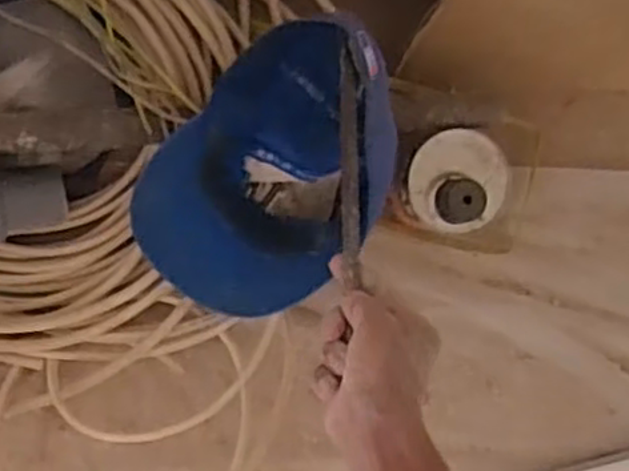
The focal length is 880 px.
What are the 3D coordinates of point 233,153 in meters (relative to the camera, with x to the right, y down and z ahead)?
(-0.067, -0.068, 0.726)

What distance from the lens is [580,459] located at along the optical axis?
0.979 metres

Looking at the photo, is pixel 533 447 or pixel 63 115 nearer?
pixel 63 115

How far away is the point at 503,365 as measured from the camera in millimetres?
945

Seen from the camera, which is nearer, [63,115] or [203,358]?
[63,115]

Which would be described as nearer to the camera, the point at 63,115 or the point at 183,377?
the point at 63,115

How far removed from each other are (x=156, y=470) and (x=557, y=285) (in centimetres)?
45.9

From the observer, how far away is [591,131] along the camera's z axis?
37.59 inches

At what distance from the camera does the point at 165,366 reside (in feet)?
2.780

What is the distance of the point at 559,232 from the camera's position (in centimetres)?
94.9

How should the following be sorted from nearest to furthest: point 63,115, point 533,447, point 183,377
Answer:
point 63,115 < point 183,377 < point 533,447

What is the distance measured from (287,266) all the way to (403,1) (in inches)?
11.69

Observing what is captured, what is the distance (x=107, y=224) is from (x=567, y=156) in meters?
0.494

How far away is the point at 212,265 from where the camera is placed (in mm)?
750

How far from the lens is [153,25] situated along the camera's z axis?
0.780 meters

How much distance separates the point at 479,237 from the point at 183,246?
31.1cm

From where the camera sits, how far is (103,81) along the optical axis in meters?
0.756

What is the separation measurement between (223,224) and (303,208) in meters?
0.079

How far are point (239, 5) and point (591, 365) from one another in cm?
52.9

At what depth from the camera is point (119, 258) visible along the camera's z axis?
0.796m

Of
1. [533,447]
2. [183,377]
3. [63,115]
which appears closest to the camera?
[63,115]

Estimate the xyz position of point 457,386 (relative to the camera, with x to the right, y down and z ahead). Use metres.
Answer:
(0.150, 0.160, 0.938)

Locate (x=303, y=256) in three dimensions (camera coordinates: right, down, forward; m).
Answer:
(-0.011, 0.018, 0.768)
